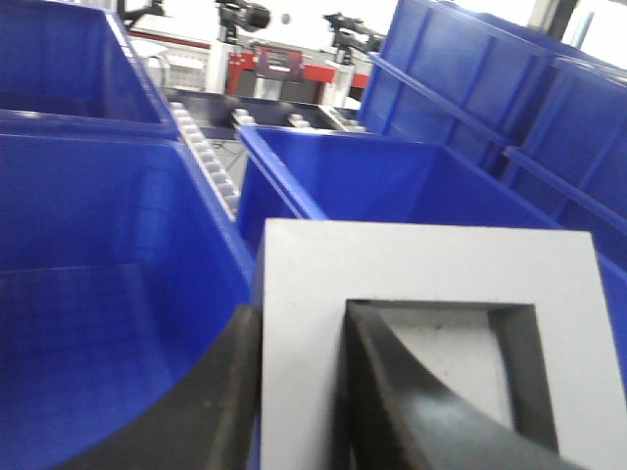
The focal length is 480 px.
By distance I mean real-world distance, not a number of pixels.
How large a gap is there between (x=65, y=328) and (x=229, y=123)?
736 millimetres

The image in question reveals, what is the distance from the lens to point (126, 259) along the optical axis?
559 mm

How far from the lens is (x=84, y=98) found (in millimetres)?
885

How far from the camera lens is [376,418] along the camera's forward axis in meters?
0.086

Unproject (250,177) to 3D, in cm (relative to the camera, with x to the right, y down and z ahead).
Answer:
(-6.3, -4.4, 59.4)

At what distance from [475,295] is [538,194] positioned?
790 mm

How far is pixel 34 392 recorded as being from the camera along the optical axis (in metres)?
0.407

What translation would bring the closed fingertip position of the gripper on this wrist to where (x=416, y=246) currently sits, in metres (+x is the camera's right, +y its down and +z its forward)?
(0.030, -0.021, 0.005)

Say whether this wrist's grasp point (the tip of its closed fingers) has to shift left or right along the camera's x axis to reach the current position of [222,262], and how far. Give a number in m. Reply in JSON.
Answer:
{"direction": "left", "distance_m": 0.065}

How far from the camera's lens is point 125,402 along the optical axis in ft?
1.379

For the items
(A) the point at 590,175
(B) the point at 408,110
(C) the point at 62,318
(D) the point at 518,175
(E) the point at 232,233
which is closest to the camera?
(E) the point at 232,233

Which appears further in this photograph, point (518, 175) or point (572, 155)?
point (518, 175)

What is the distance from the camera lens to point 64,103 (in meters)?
0.864

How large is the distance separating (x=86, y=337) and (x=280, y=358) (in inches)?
16.59

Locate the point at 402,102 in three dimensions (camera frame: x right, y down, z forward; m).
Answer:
(0.234, -0.258, 1.119)

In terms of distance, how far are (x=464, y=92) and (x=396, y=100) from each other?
22.0 centimetres

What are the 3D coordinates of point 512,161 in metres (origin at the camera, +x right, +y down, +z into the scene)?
(0.371, -0.092, 0.847)

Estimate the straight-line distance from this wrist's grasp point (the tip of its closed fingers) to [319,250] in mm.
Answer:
21

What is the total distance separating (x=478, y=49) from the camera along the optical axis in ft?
2.982

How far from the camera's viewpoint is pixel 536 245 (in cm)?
13.0

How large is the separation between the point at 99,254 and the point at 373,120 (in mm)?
836

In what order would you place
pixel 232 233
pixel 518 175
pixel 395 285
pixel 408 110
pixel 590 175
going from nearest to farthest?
pixel 395 285 → pixel 232 233 → pixel 590 175 → pixel 518 175 → pixel 408 110

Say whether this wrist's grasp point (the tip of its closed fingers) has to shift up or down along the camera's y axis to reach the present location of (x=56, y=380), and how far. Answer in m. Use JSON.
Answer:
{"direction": "down", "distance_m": 0.116}

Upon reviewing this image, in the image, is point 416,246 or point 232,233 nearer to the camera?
point 416,246

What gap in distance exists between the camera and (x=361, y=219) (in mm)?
785

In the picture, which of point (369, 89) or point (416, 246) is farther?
point (369, 89)

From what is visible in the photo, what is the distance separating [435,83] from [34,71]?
2.510ft
